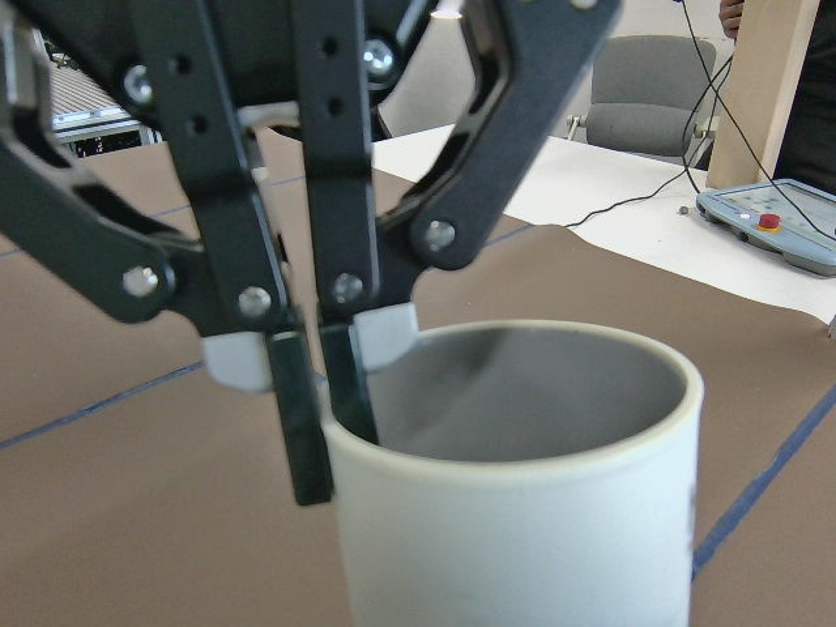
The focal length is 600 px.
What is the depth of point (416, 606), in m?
0.117
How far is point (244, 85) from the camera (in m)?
0.100
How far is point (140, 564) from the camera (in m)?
0.365
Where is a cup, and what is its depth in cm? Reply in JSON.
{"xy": [524, 493], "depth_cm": 10.4}
